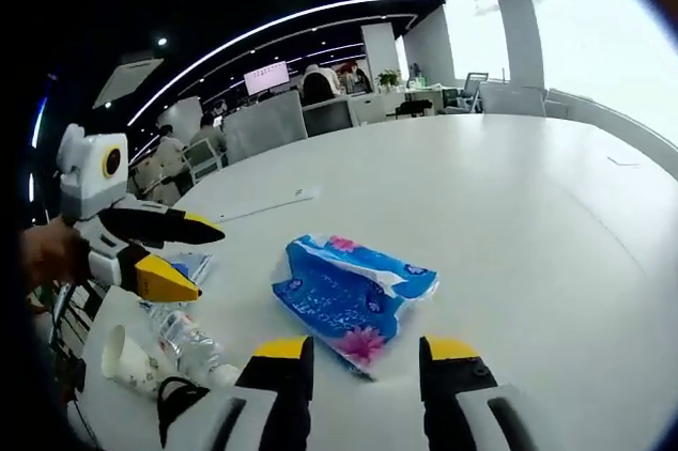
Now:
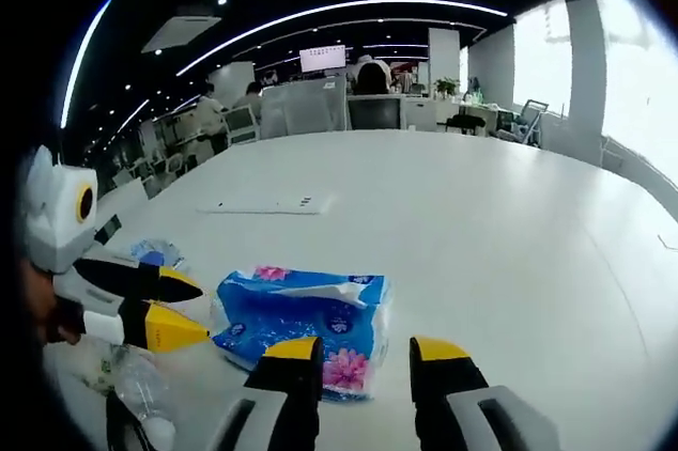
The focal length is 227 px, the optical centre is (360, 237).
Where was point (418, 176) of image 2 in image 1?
[382, 156]
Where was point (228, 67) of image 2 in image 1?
[175, 107]
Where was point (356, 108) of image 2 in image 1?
[307, 118]
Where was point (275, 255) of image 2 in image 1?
[289, 232]
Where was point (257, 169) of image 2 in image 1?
[241, 185]
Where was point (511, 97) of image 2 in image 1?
[452, 74]
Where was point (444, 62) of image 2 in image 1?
[382, 55]
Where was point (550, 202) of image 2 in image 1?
[495, 149]
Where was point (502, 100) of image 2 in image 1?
[444, 79]
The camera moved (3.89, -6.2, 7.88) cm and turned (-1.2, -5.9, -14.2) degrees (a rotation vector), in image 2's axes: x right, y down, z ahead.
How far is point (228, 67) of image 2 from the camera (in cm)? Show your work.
In image 1: (175, 107)
Lens distortion: too large to triangulate
Depth ~ 299.9 cm
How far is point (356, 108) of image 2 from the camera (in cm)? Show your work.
In image 1: (307, 118)
Lens distortion: too large to triangulate
Depth ~ 138.5 cm
